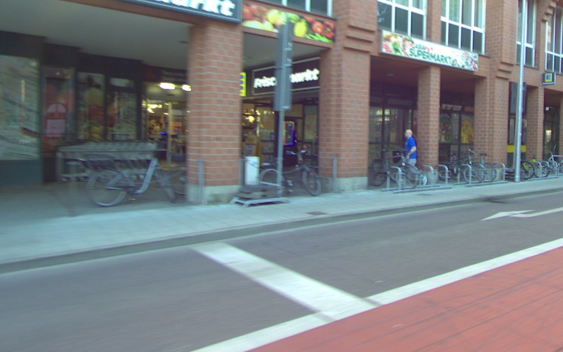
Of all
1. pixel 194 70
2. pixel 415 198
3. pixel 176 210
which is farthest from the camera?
pixel 415 198

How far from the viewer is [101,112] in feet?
45.0

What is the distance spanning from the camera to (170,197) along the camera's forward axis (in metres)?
9.93

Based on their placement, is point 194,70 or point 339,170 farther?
point 339,170

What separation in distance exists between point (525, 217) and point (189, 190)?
6983 millimetres

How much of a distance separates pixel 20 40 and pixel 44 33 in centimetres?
62

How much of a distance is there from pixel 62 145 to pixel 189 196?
4.96m

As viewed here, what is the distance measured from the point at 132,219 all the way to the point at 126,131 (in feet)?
23.4

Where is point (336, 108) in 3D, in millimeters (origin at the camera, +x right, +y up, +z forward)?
(1462, 1684, 11238)

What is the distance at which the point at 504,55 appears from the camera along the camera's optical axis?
14854 millimetres

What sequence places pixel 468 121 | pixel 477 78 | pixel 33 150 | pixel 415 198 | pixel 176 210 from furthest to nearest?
1. pixel 468 121
2. pixel 477 78
3. pixel 33 150
4. pixel 415 198
5. pixel 176 210

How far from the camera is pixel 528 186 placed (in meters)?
13.5

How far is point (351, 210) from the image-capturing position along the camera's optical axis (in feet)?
28.8

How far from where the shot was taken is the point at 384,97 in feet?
58.1

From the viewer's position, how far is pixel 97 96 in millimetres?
13633

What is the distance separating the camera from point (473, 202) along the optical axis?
1083cm

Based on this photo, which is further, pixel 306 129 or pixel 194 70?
pixel 306 129

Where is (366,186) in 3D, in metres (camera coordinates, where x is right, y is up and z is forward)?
(2.30, -0.28, 11.74)

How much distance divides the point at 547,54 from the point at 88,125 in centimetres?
1855

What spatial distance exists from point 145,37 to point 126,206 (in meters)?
4.25

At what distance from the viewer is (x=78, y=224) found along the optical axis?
734 centimetres

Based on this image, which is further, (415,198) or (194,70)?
(415,198)

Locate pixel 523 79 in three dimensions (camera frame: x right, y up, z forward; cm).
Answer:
(865, 327, 1478)
